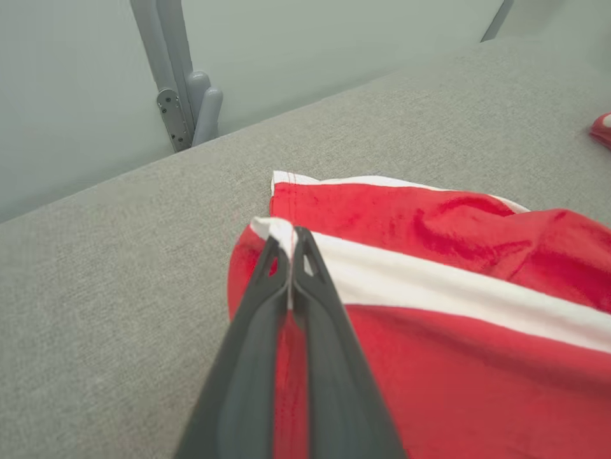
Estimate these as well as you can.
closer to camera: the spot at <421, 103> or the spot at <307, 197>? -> The spot at <307, 197> is the nearer one.
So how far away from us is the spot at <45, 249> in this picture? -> 20.9 centimeters, roughly.
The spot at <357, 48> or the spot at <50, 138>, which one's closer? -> I'd say the spot at <50, 138>.
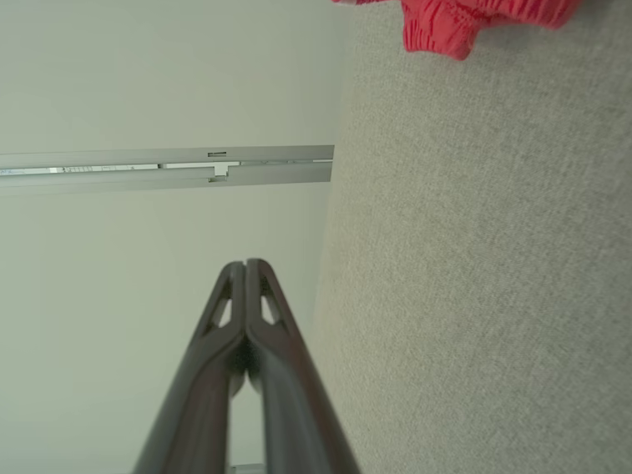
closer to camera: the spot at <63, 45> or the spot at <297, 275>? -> The spot at <63, 45> is the nearer one.
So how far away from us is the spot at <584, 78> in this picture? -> 15.6 centimeters, roughly.
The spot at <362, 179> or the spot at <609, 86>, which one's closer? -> I'd say the spot at <609, 86>.
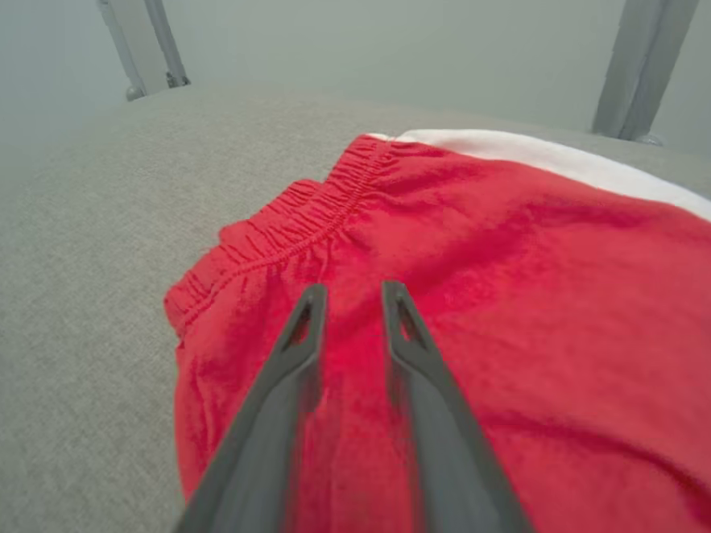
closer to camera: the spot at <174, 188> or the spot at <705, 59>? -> The spot at <174, 188> is the nearer one.
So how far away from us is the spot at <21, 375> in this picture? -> 16.2 centimeters, roughly.
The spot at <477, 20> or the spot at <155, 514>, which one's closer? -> I'd say the spot at <155, 514>.
